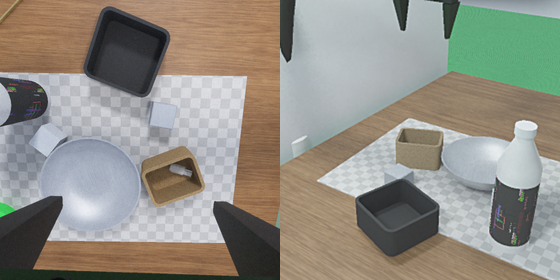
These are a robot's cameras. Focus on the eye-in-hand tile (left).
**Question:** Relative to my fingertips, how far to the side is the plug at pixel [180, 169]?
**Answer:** That's 7.4 cm right.

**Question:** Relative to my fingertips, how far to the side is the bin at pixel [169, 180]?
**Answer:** That's 5.6 cm right.

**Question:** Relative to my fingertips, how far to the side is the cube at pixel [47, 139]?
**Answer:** That's 15.7 cm left.

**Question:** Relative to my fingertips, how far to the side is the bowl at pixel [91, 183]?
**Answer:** That's 9.5 cm left.

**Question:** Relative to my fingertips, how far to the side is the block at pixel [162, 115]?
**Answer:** That's 3.7 cm right.

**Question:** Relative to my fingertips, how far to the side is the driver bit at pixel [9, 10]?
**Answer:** That's 21.7 cm left.

